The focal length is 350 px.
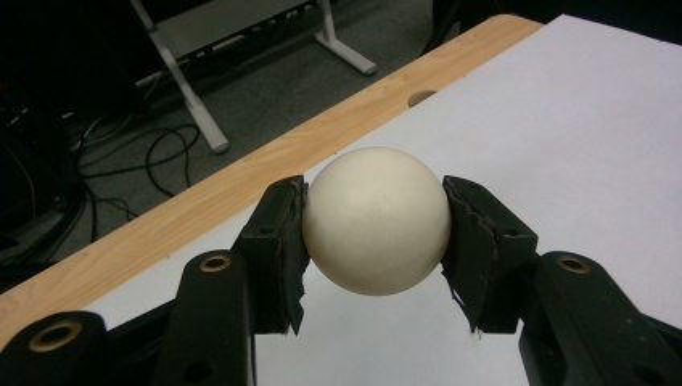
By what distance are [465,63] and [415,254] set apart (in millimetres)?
478

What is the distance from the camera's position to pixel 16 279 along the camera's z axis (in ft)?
3.515

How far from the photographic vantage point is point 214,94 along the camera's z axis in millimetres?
1690

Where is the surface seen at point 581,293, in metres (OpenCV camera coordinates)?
(0.042, 0.017, 0.060)

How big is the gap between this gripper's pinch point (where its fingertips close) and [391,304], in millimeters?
175

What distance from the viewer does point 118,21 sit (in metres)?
1.539

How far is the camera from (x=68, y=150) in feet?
5.016

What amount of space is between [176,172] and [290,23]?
118.1 cm

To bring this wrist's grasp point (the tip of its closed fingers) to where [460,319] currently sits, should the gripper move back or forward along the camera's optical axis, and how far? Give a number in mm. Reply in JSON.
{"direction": "forward", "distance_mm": 140}

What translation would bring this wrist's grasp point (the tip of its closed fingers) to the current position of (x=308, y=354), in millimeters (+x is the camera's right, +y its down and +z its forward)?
(-34, 110, 140)

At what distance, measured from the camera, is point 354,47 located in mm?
1766

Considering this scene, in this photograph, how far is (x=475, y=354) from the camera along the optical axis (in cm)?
23.7

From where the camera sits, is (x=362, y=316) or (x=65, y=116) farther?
(x=65, y=116)

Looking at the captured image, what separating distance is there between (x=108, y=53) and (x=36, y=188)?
0.537 metres

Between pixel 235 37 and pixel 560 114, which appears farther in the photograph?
pixel 235 37

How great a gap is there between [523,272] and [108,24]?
1.957 metres

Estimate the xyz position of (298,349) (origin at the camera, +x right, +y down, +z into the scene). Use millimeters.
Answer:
(-32, 115, 257)

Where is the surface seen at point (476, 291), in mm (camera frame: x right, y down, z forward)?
(30, 22, 77)

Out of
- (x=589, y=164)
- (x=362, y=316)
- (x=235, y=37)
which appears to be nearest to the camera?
(x=362, y=316)

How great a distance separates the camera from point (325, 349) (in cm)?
25.4

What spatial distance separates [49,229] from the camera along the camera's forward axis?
1266mm

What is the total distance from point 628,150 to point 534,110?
94 millimetres

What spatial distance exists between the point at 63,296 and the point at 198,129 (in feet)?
4.263

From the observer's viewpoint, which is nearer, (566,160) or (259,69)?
(566,160)

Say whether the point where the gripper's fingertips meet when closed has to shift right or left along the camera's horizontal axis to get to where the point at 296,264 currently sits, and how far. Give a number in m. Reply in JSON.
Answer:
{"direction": "left", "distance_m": 0.020}

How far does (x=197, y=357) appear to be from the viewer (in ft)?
0.162

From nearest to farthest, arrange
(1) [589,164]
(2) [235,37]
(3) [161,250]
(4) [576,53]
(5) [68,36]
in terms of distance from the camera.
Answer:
(1) [589,164]
(3) [161,250]
(4) [576,53]
(5) [68,36]
(2) [235,37]
